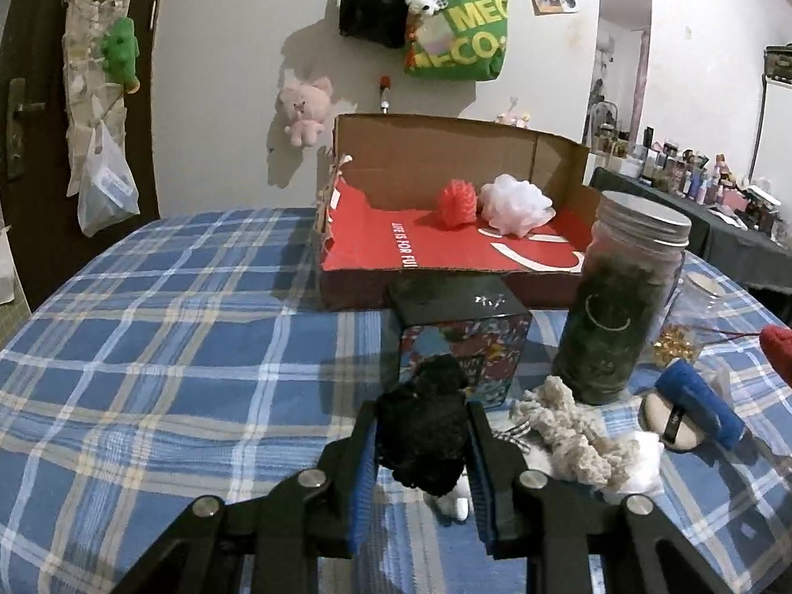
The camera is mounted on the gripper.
If you slide a sheet of paper down over the printed photo from its top edge, which of the black knitted toy or the white puff near (x=516, y=205) gets hidden first?
Options: the black knitted toy | the white puff
=> the white puff
Treating the image as a 2D array with row 0 at the bottom, is the red puff near (x=457, y=201) in a lower-numbered row than the black knitted toy?
Options: yes | no
=> no
